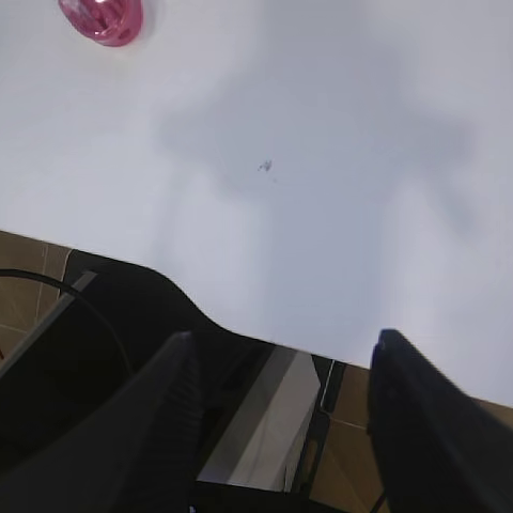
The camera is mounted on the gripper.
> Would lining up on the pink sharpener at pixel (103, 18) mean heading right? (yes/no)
No.
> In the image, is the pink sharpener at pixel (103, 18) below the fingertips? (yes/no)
No.
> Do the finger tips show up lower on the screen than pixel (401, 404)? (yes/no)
No.
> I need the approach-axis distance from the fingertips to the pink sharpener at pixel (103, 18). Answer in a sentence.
The along-axis distance from the fingertips to the pink sharpener at pixel (103, 18) works out to 20.3 cm.
